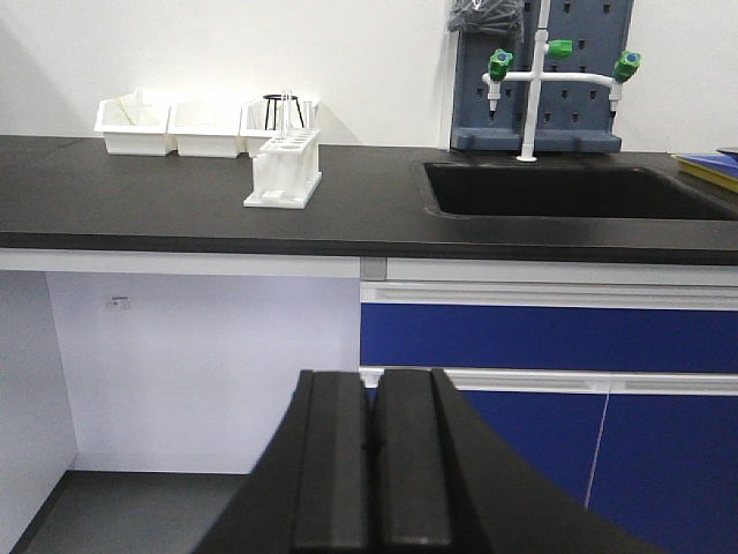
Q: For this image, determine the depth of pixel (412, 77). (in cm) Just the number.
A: 143.9
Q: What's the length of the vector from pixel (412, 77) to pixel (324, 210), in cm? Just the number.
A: 66.1
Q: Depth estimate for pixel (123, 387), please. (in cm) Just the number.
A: 128.0
